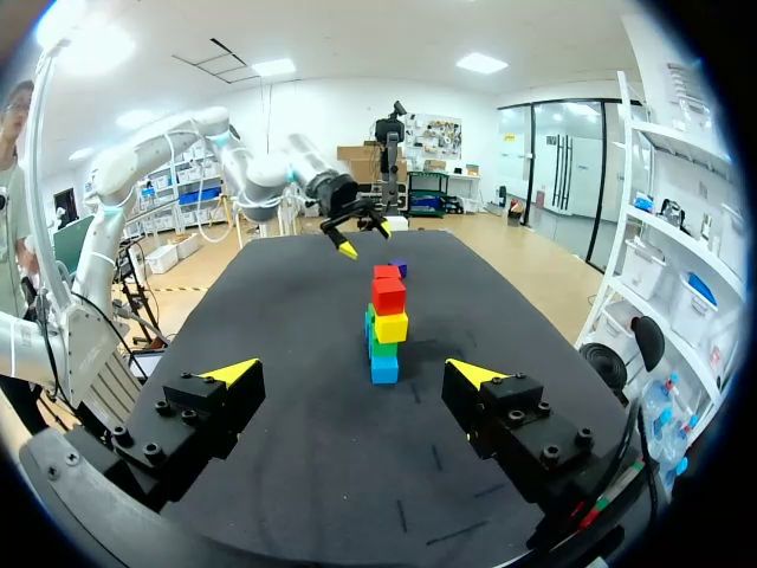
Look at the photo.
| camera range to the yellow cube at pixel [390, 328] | 26 cm |
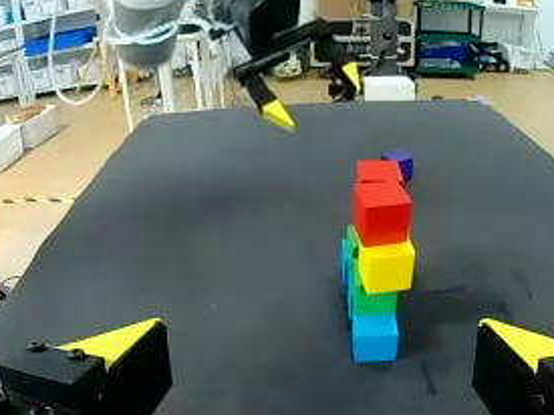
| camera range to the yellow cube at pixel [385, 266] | 26 cm |
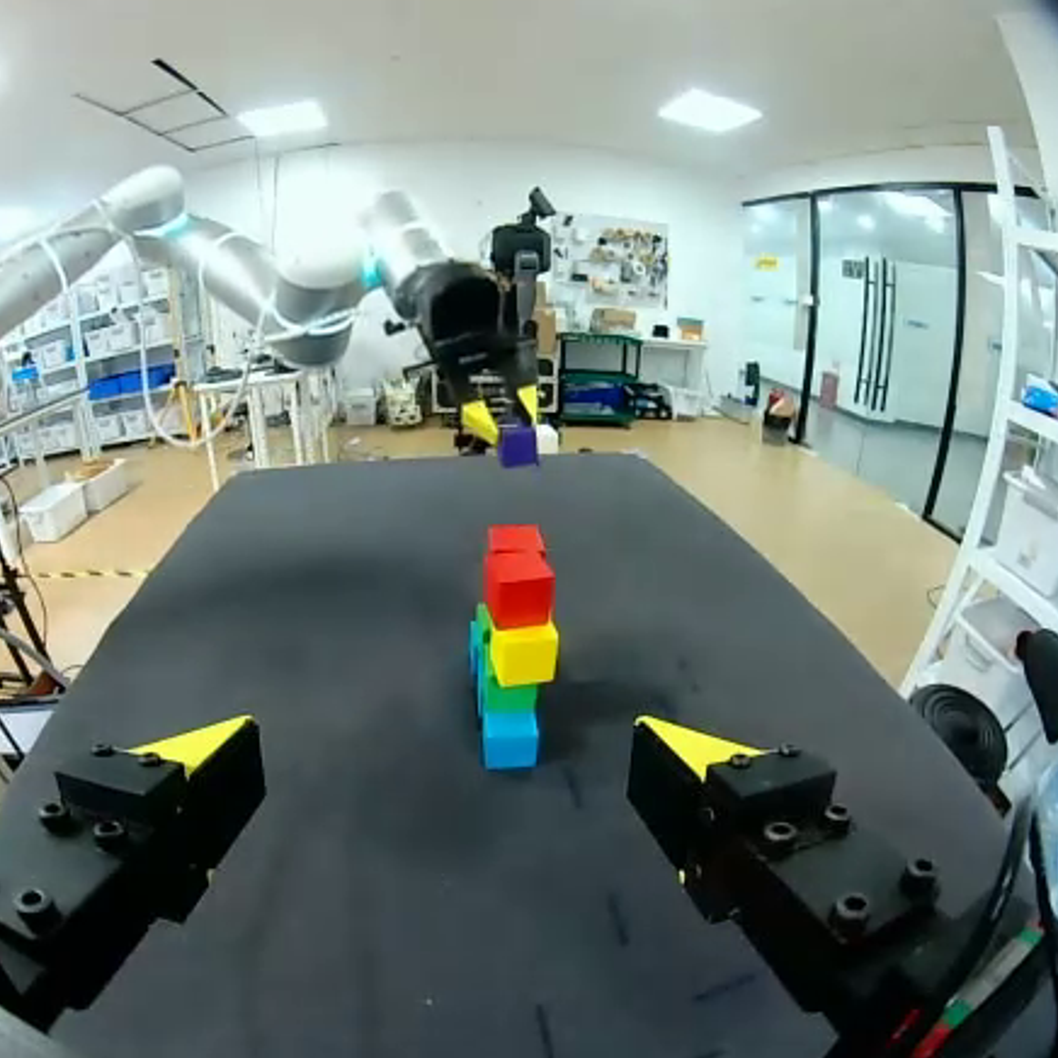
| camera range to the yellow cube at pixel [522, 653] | 26 cm |
